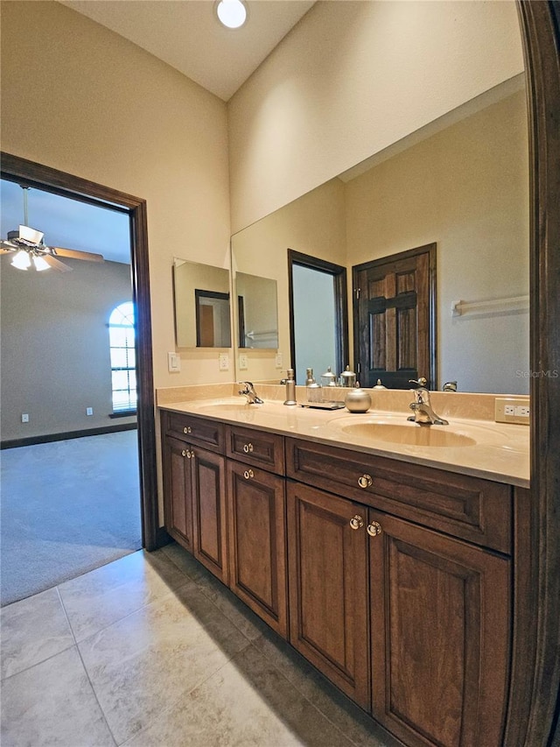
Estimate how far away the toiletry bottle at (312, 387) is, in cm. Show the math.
Endpoints: (311, 368), (314, 403)
Physical size ≈ 18.7 cm
Size in the image = √((314 - 311)² + (403 - 368)²) = 35 px
Focal length ≈ 320 px
Distance = focal length × physical size / size in the image = 320 × 18.7 / 35 = 171.0 cm
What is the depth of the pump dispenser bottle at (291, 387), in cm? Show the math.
Endpoints: (290, 368), (290, 406)
Physical size ≈ 21.8 cm
Size in the image = 406 - 368 = 38 px
Distance = focal length × physical size / size in the image = 320 × 21.8 / 38 = 183.6 cm
